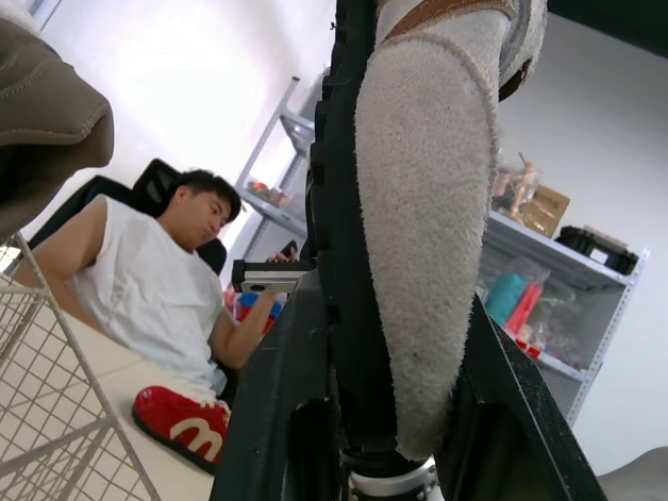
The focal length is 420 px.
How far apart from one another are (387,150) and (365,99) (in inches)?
0.49

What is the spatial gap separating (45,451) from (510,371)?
0.212 metres

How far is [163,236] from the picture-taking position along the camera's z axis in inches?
43.98

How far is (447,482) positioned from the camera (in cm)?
6.6

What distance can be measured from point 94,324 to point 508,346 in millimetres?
972

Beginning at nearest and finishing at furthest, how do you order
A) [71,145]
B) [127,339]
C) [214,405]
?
1. [71,145]
2. [214,405]
3. [127,339]

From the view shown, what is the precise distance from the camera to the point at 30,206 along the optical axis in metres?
0.205

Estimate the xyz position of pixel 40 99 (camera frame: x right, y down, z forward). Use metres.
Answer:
(-0.121, -0.062, 0.172)

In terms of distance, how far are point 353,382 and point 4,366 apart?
0.876 ft

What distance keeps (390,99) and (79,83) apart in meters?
0.176

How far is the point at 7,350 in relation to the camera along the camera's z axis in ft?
0.791

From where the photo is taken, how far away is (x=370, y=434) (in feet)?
0.216

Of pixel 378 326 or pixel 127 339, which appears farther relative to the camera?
pixel 127 339

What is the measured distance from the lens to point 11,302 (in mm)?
244

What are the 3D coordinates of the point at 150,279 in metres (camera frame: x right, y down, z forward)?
(-0.447, 0.069, 1.024)

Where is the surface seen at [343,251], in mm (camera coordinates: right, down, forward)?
(2, 0, 70)

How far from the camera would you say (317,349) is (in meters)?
0.065

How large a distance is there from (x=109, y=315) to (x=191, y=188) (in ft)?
1.422

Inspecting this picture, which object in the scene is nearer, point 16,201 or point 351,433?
point 351,433

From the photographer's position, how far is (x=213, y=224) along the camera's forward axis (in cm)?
121.1

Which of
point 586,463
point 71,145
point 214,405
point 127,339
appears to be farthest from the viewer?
point 127,339

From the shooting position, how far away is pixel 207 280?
1191 millimetres

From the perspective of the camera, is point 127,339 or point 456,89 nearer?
point 456,89
